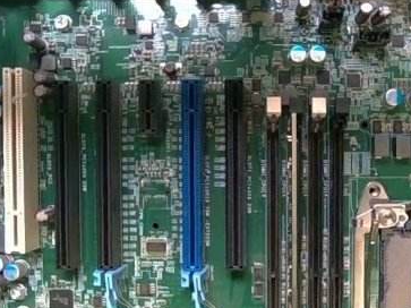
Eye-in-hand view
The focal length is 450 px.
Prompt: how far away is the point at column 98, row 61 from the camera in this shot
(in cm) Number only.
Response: 22.9

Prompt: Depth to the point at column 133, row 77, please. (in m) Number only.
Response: 0.226

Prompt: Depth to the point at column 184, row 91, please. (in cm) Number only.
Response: 21.5

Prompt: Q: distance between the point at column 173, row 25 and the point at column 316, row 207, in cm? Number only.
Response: 11.3

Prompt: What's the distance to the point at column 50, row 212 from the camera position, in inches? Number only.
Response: 8.7

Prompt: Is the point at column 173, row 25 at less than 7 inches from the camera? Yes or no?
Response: no

